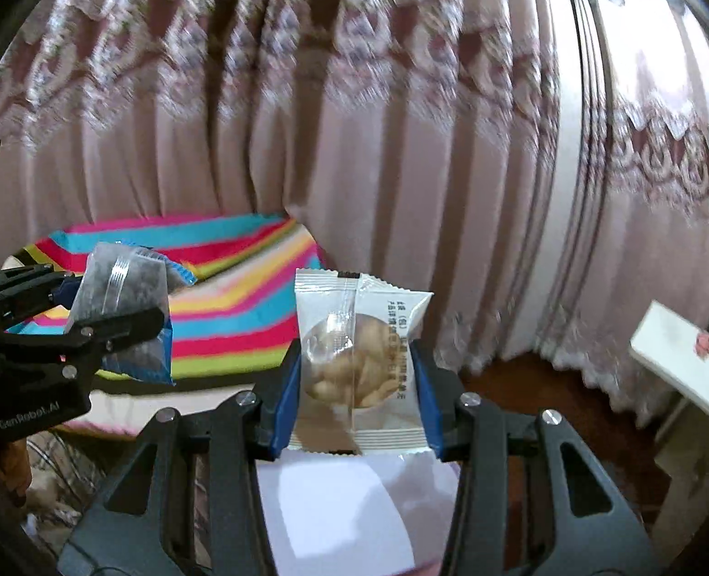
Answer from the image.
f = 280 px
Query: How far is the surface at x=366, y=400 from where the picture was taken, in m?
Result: Around 0.109 m.
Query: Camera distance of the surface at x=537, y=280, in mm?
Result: Close to 1082 mm.
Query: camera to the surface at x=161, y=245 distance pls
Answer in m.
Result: It's 0.669 m away.
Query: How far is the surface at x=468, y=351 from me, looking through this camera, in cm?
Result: 109.7 cm, roughly.
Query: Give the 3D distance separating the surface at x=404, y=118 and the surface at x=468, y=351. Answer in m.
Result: They're about 0.920 m apart.
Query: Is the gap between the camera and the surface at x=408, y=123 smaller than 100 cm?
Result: Yes.
